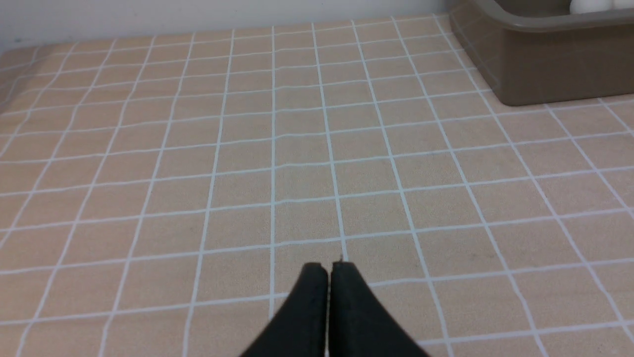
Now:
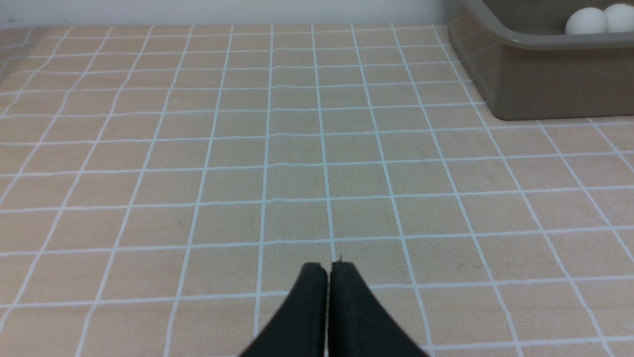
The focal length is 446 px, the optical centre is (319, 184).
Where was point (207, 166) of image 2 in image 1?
[215, 172]
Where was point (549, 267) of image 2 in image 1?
[564, 253]
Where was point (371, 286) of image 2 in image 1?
[381, 283]
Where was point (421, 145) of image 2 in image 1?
[428, 137]
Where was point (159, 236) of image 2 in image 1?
[171, 244]
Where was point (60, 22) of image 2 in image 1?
[64, 38]
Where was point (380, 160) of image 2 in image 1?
[387, 155]
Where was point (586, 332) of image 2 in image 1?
[606, 316]
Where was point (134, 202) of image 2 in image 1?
[146, 212]
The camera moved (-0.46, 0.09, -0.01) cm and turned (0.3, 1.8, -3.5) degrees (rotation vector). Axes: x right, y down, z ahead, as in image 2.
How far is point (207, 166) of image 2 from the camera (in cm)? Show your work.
In image 1: (215, 172)
Lens distortion: small
With the camera's turn undone = (215, 172) rotated by (-0.3, -1.8, 3.5) degrees = (201, 167)
Disparity in x = 201 - 207 = -6 px, too small to triangulate
Depth by eye ~ 34.0 cm
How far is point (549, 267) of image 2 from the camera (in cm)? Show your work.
In image 1: (564, 253)
Lens distortion: small
With the camera's turn undone = (564, 253) rotated by (-0.3, -1.8, 3.5) degrees = (542, 268)
Disparity in x = 542 - 549 = -7 px, too small to triangulate
Depth by eye ~ 27.8 cm
